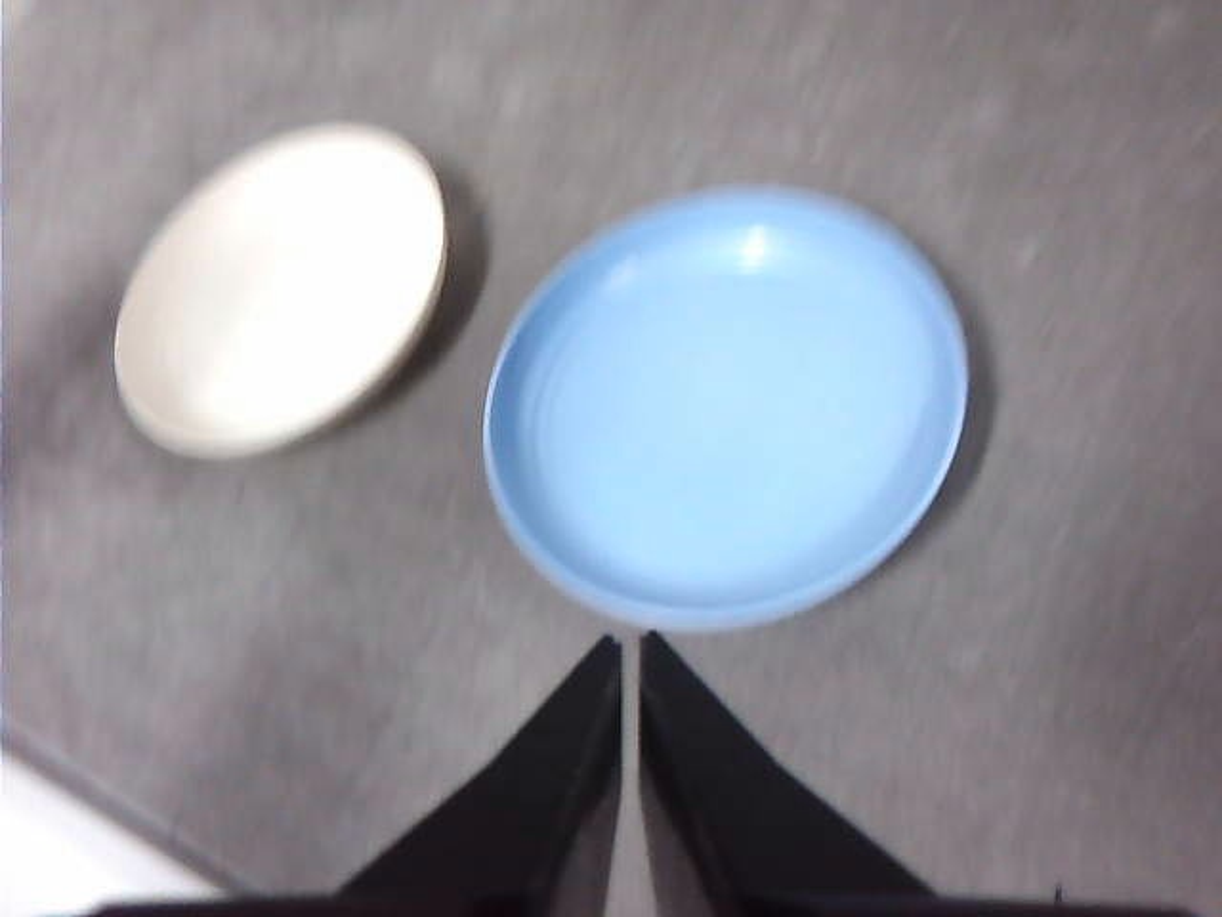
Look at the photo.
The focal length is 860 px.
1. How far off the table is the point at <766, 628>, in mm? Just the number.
0
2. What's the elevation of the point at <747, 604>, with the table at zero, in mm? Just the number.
15
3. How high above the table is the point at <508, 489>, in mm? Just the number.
20
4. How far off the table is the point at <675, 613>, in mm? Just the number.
19
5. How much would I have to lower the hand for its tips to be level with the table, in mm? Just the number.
213
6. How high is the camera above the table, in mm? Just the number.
333
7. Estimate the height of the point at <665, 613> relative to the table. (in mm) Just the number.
19
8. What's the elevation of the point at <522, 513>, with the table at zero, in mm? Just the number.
18
